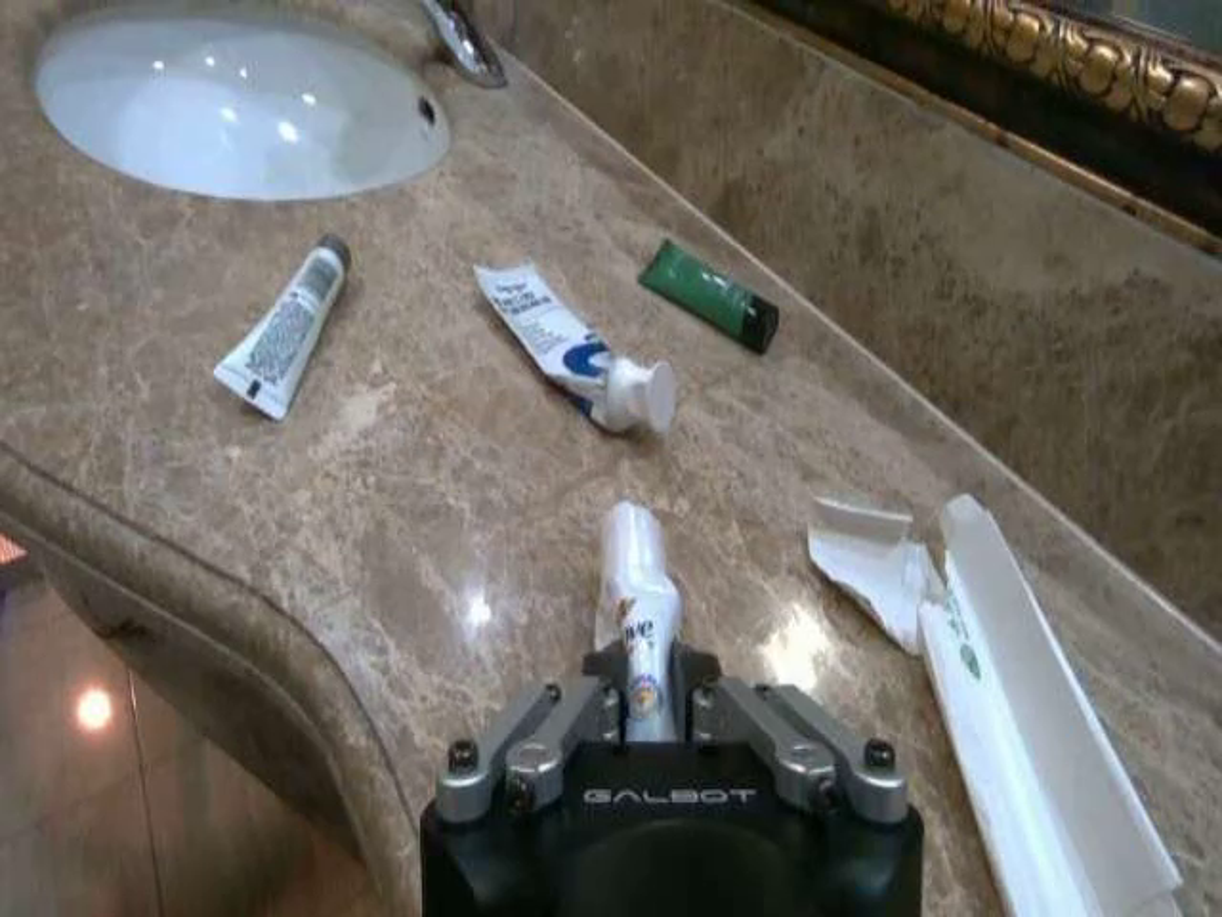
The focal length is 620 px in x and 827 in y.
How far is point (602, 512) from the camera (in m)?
0.31
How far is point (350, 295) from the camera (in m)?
0.39
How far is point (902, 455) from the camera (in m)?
0.38
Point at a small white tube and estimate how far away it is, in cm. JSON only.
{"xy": [264, 367], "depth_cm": 31.9}
